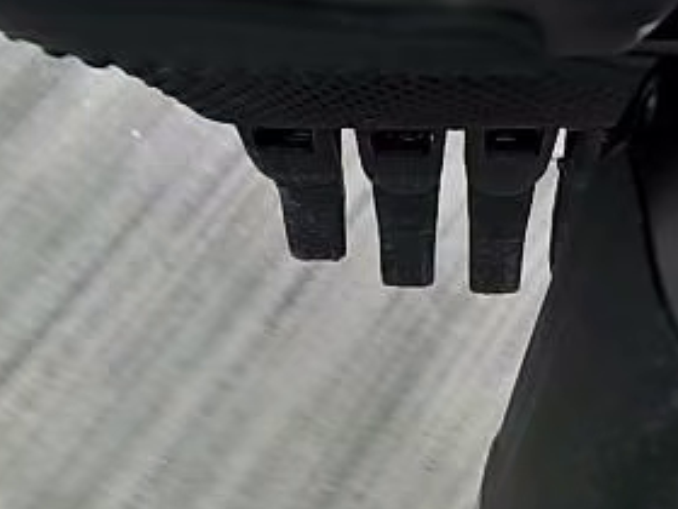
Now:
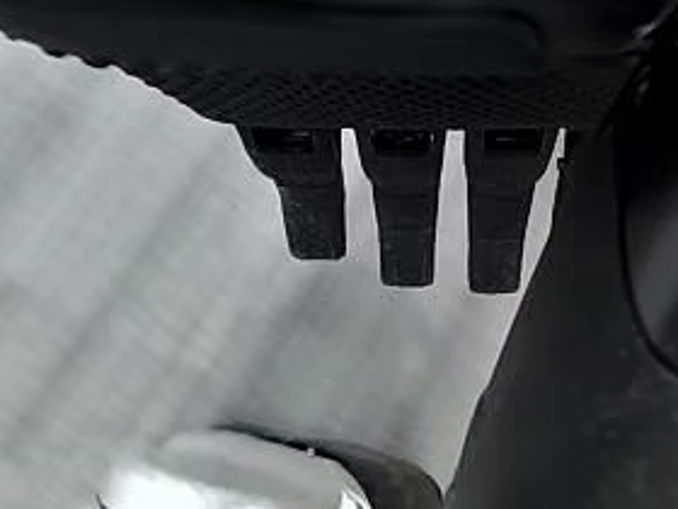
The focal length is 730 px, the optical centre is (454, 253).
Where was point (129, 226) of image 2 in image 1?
hidden
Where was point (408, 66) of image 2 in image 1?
on the gripper
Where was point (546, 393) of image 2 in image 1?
on the gripper
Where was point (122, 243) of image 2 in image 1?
hidden
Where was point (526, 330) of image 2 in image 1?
on the gripper
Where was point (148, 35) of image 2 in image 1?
on the gripper
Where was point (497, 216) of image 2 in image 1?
on the gripper
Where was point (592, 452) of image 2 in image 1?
on the gripper
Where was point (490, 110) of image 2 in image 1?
on the gripper
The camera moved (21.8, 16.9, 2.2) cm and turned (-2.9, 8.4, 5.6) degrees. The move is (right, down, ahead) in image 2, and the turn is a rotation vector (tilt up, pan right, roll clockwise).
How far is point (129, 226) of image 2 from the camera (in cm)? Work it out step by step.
In image 1: hidden, so can't triangulate
Depth by eye: about 55.4 cm
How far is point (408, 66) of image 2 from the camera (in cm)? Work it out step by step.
In image 1: it moves with the camera, so can't triangulate
Depth by eye: about 6.5 cm
